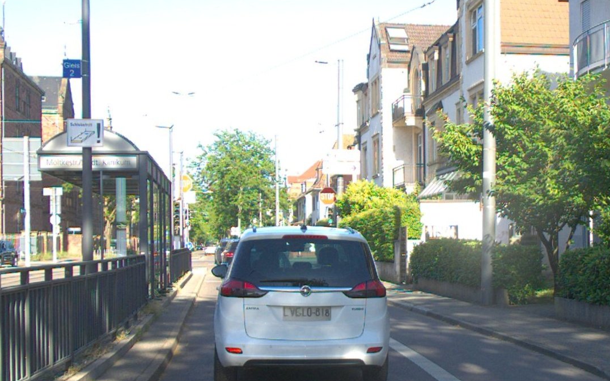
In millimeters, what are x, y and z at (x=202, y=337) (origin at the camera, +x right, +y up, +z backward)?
(-1616, -2201, -14550)

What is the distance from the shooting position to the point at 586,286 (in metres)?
15.1

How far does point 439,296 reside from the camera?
2355cm

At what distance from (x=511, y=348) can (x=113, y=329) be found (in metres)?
5.62

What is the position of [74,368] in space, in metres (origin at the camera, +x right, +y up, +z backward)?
(-2.14, -1.58, -8.72)

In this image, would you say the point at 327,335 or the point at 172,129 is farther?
the point at 172,129

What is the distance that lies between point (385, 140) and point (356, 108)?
972cm

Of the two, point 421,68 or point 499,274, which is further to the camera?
point 421,68

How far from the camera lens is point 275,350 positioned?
28.3 feet

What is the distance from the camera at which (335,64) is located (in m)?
45.3

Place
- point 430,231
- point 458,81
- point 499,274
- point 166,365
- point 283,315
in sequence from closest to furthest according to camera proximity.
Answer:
point 283,315 < point 166,365 < point 499,274 < point 430,231 < point 458,81

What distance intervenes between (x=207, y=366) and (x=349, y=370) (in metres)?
2.47

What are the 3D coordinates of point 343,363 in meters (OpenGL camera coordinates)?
(0.36, -1.58, -8.70)

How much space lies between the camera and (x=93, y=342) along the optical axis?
9.80m

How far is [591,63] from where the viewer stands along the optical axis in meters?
23.3

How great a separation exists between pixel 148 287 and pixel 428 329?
16.3ft

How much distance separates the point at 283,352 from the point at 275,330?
9.9 inches

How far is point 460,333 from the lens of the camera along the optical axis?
15.3 meters

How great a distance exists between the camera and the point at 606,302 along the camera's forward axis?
14.3 m

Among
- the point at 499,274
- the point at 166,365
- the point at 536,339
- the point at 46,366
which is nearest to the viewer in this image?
the point at 46,366

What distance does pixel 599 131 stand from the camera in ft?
51.6

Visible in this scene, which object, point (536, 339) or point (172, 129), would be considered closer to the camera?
point (536, 339)

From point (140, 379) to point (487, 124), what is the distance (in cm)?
1251
